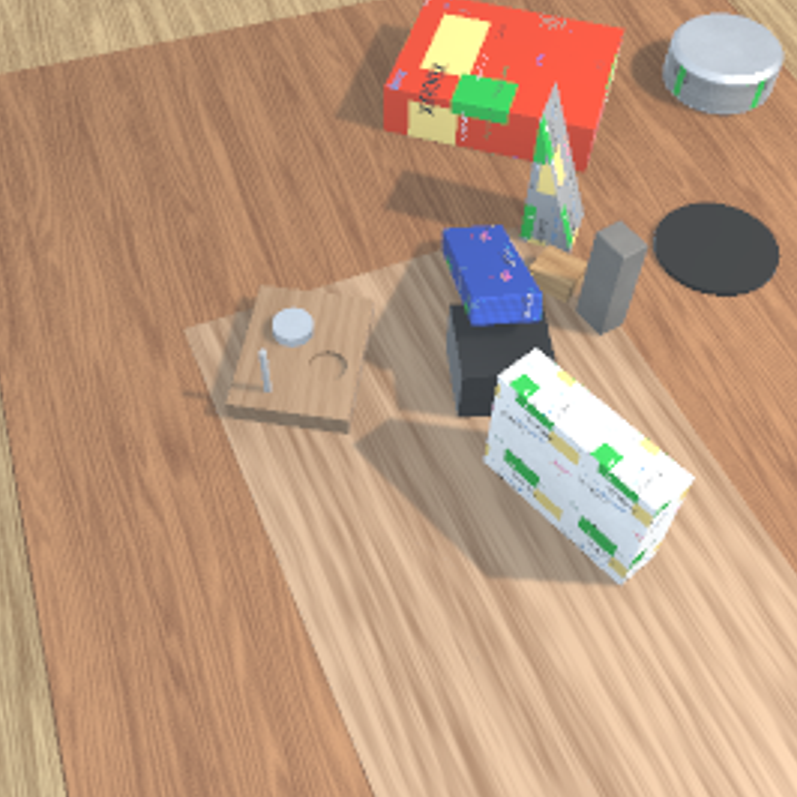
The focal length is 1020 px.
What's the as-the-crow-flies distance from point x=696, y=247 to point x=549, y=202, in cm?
11.4 centimeters.
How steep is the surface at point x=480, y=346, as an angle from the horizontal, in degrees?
0°.
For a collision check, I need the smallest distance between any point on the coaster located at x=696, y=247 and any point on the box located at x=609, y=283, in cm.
5.6 centimeters.
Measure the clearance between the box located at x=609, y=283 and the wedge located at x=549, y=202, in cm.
4.5 centimeters.
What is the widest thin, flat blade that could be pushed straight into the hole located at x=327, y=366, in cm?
2.5 centimeters.
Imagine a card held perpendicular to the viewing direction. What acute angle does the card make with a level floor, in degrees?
36°.
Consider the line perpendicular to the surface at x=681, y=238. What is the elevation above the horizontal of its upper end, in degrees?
90°.
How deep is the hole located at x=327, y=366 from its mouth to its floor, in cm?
0.4 centimeters.
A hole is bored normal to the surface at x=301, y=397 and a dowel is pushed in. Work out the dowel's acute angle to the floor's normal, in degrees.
1°.
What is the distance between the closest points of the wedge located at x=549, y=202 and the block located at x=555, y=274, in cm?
1.2 centimeters.
